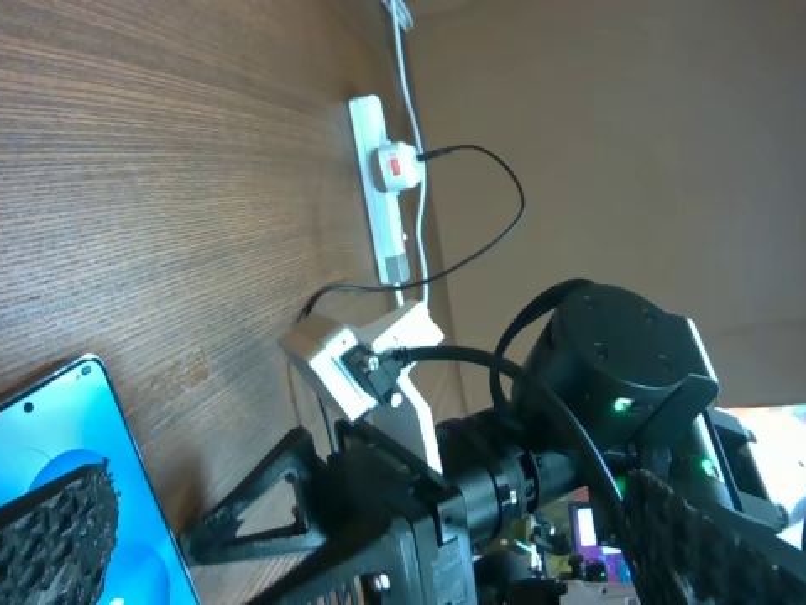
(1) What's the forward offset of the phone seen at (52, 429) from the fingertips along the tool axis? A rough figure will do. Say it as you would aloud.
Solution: Eight centimetres
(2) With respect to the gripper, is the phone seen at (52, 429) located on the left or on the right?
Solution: Left
